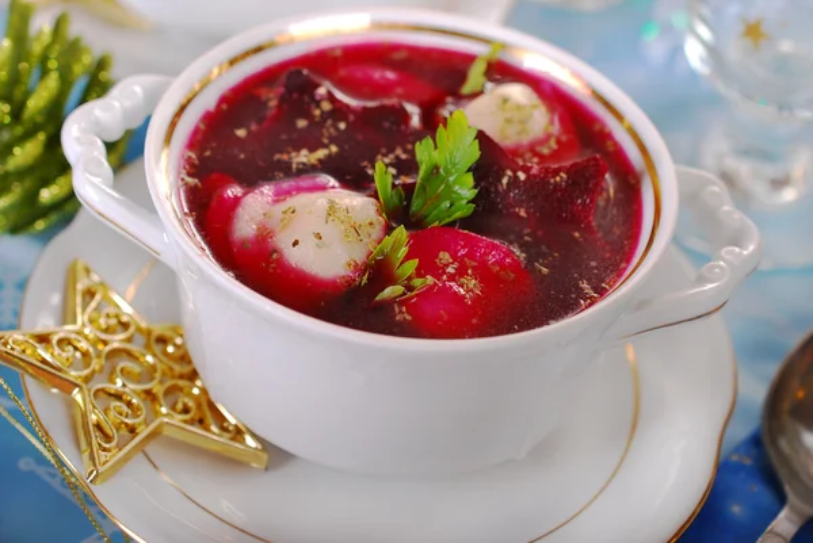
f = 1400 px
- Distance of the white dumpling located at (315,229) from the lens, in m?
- 0.304 meters
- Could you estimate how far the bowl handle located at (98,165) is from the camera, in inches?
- 12.3 inches
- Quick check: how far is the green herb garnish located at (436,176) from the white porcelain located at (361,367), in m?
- 0.055 meters
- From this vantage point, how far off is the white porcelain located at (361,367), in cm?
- 28.6 centimeters
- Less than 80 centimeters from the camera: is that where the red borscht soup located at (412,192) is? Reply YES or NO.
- YES
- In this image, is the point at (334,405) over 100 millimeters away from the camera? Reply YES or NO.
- YES
